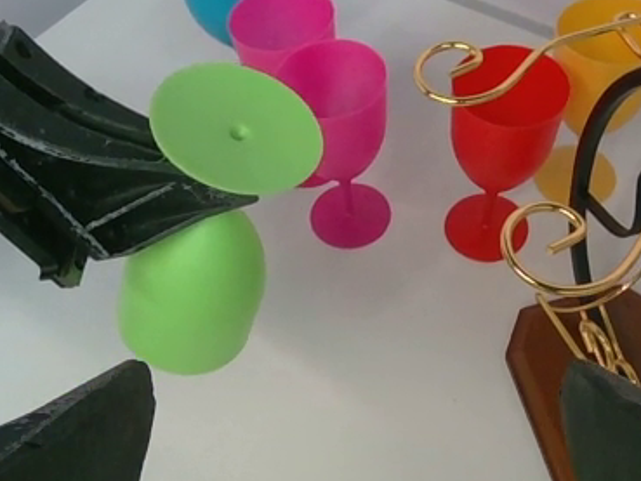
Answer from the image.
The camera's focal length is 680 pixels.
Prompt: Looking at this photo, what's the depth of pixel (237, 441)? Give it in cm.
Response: 52.0 cm

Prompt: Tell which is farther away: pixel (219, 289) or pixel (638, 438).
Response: pixel (219, 289)

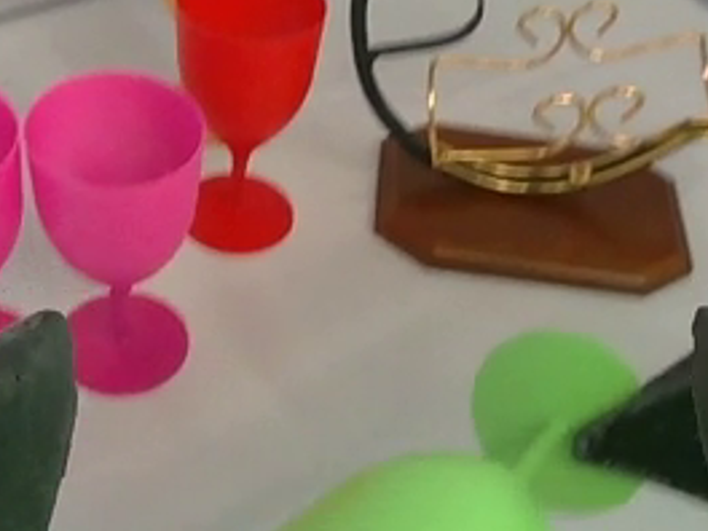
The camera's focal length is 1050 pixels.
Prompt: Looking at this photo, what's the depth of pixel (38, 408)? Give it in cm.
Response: 13.7 cm

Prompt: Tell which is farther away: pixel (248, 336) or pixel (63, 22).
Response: pixel (63, 22)

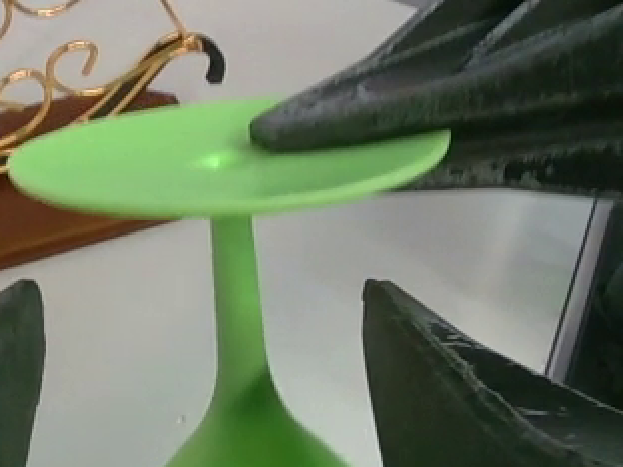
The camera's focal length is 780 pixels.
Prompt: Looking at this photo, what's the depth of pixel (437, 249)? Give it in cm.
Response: 54.4 cm

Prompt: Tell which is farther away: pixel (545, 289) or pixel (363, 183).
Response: pixel (545, 289)

